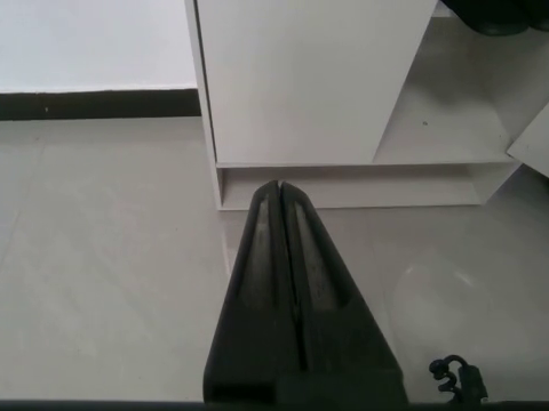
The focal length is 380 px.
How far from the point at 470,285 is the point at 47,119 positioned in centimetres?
96.0

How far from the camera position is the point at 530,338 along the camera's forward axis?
649 millimetres

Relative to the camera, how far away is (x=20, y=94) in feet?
2.58

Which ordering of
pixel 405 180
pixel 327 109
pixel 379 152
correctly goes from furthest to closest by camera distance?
pixel 405 180
pixel 379 152
pixel 327 109

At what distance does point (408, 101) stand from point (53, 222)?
2.371 ft

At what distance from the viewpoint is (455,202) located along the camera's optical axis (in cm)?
76.7

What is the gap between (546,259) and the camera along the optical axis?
2.400 ft

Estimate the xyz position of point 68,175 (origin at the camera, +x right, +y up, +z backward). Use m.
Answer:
(-0.442, 0.065, -0.767)

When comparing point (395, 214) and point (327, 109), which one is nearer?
point (327, 109)

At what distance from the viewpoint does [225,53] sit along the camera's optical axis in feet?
1.47

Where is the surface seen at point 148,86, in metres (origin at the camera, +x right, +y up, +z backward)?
(-0.280, 0.262, -0.806)

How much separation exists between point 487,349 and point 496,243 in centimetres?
21.1

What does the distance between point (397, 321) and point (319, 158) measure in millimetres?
309

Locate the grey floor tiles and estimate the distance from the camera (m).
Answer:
(56, 263), 0.665 m

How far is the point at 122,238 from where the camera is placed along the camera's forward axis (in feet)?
2.30

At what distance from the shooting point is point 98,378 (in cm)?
56.7

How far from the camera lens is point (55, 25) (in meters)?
0.68
